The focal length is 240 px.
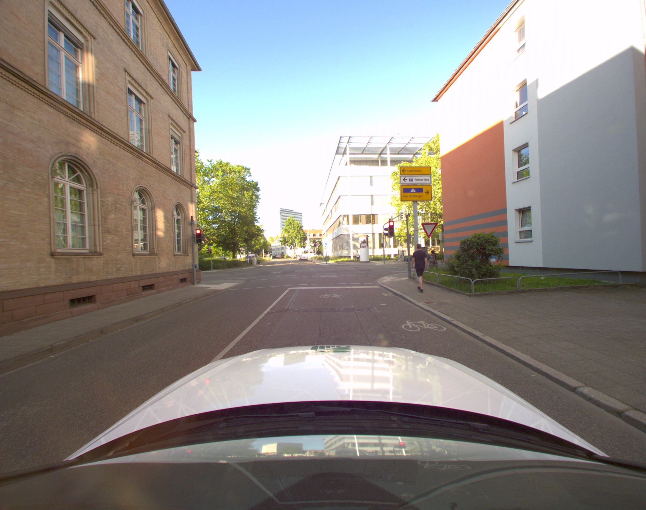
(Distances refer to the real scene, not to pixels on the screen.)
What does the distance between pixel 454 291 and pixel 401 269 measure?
41.7 ft

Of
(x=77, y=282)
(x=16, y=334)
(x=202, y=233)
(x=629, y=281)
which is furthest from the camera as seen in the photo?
(x=202, y=233)

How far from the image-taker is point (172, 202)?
12.4 metres

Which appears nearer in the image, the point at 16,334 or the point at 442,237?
the point at 16,334

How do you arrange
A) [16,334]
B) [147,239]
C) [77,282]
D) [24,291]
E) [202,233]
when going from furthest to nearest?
[202,233]
[147,239]
[77,282]
[24,291]
[16,334]

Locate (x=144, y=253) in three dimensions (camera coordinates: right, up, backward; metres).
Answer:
(-7.85, 0.02, -10.38)

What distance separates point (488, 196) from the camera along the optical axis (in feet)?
42.5

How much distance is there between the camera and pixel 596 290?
278 inches

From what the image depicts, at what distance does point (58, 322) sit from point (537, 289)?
13.5 meters

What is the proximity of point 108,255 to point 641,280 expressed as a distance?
17.1m

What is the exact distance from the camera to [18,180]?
18.4 ft

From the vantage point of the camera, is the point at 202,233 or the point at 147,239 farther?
the point at 202,233

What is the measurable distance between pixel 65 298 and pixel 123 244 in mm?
2791

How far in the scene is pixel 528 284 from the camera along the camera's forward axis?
789 centimetres

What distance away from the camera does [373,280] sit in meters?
13.8

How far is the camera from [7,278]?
5.37m

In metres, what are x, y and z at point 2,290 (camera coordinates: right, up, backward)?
(-7.08, -0.80, -5.27)

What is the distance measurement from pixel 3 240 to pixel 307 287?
28.9ft

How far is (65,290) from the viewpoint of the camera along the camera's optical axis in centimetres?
655

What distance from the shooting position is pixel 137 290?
942 centimetres

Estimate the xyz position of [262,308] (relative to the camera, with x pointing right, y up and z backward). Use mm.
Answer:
(-1955, -1619, -7215)

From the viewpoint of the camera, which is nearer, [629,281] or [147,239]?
[629,281]

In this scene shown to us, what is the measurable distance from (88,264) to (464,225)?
17.7 metres
